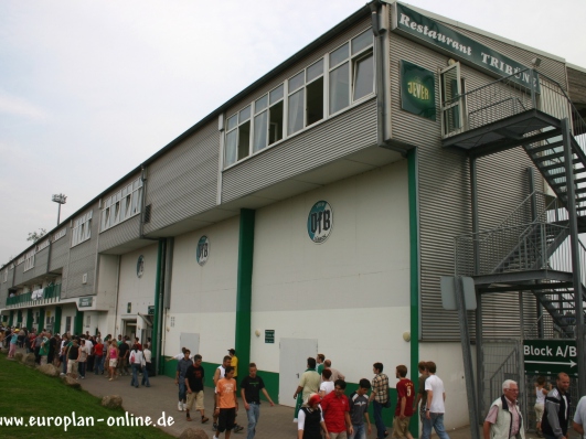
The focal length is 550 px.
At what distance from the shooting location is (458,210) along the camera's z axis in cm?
1380

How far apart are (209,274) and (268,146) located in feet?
24.3

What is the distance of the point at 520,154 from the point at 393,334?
681cm

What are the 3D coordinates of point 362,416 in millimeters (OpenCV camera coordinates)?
(1271, 3604, 10087)

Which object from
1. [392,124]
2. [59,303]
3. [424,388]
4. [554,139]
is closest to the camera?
[424,388]

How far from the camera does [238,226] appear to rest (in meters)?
20.4

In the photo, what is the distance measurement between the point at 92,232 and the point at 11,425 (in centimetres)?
2501

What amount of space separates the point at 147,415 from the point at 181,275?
34.4 feet

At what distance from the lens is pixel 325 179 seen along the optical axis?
1579 centimetres

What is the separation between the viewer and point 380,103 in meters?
13.0

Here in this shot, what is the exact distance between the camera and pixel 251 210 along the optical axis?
64.9 ft

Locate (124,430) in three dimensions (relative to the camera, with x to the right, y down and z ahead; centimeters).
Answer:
(-355, 445, 1156)

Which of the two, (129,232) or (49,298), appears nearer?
(129,232)

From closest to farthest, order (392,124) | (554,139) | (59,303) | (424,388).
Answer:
(424,388)
(392,124)
(554,139)
(59,303)

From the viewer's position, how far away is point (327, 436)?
886 centimetres

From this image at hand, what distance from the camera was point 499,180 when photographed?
49.6 feet

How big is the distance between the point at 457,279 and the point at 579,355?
19.0ft

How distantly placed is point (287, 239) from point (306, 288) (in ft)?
6.27

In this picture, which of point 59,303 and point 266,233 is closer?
point 266,233

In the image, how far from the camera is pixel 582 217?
14154 mm

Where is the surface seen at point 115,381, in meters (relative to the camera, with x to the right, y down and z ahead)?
(-7.27, 6.61, 22.48)

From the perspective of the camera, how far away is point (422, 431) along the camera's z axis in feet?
38.1
